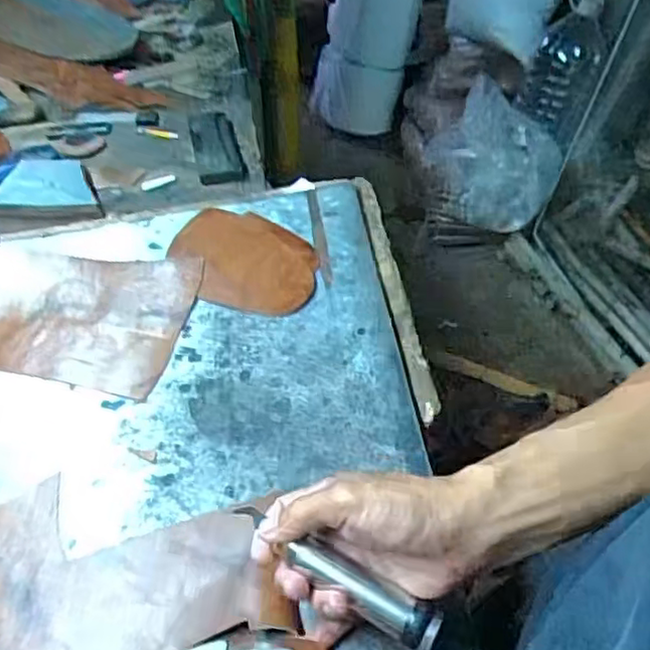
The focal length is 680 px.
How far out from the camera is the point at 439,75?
204.6cm

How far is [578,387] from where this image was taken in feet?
5.512

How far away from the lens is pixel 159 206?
2.476 feet

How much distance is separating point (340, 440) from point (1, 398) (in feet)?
0.963

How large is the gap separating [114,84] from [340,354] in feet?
2.119

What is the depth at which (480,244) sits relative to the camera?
6.290 ft

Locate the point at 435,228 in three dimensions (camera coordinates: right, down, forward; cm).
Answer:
(31.8, -27.7, 195.2)

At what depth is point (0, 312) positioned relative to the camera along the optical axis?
646mm

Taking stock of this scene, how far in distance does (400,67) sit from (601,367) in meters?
1.144

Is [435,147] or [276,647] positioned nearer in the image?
[276,647]

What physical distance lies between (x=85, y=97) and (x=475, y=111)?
4.074 ft

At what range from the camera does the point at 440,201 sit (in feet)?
6.275

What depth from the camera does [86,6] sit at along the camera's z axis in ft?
3.497

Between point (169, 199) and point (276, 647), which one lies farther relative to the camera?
point (169, 199)

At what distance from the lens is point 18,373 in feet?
1.944

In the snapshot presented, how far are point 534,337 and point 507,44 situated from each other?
93.0cm

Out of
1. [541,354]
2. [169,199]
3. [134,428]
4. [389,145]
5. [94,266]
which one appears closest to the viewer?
[134,428]

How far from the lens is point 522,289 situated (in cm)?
187.8

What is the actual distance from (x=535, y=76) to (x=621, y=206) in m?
0.422

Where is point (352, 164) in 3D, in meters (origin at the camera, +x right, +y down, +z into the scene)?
(0.091, -0.526, 2.218)

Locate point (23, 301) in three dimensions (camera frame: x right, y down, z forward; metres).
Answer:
(-0.292, -0.023, 0.655)

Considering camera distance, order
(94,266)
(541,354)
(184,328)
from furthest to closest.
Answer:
(541,354) → (94,266) → (184,328)

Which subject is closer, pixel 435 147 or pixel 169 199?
pixel 169 199
